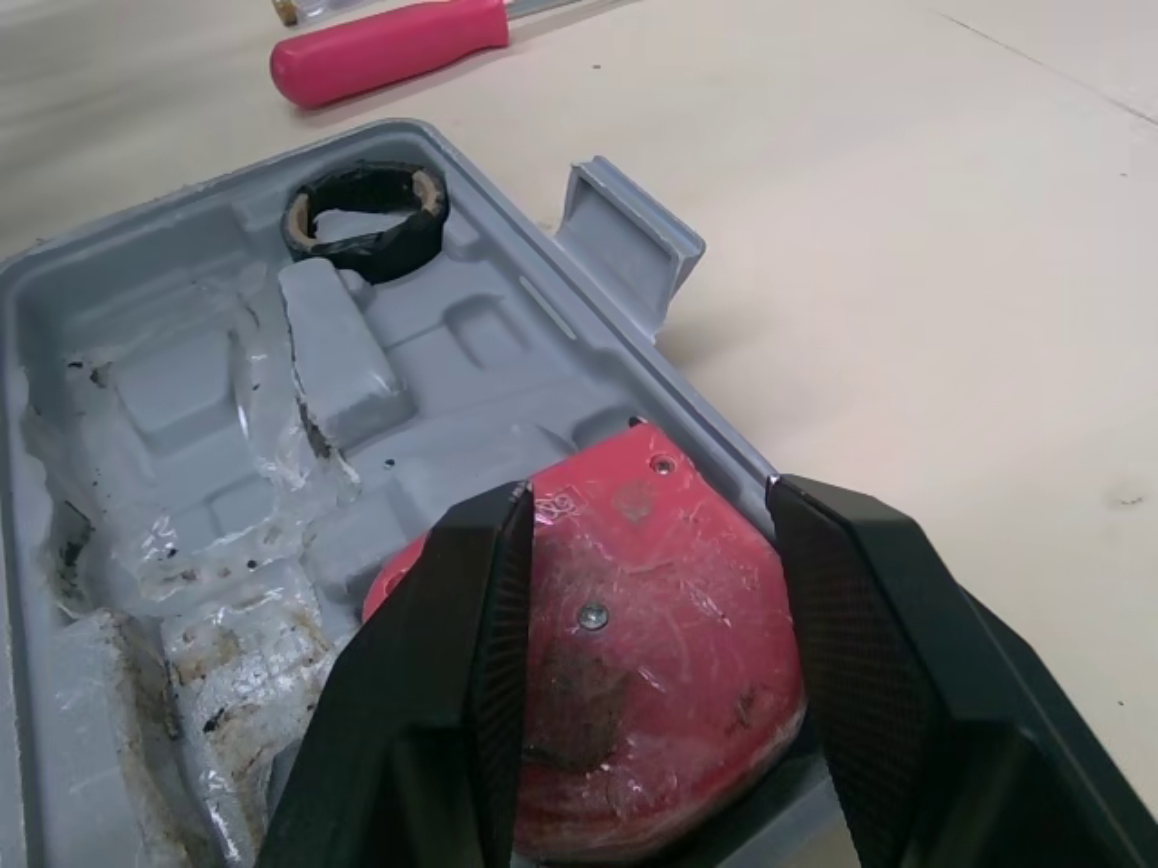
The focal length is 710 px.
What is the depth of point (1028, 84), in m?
0.233
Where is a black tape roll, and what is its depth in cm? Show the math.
Location: (375, 188)
Edges: (285, 214), (442, 227)
Size in the image = √((442 − 285)² + (227 − 214)²) = 158 px
Real size ≈ 4.3 cm
Distance from the camera = focal length × real size ÷ size in the image = 710 × 4.3 ÷ 158 = 19.3 cm
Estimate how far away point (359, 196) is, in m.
0.197
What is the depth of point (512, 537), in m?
0.093
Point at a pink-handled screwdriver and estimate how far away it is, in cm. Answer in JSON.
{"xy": [371, 53], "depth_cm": 25.8}
